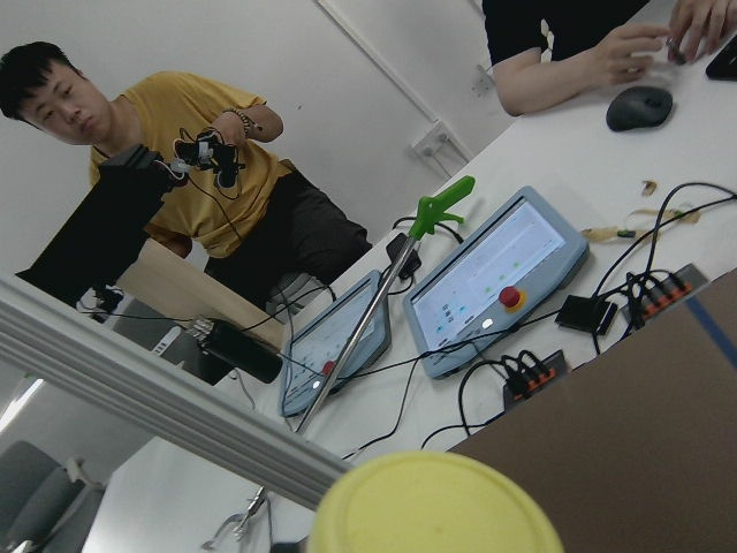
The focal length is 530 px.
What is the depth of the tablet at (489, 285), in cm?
79.9
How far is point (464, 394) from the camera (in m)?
0.762
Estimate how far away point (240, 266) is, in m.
1.633
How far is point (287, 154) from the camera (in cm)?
237.1
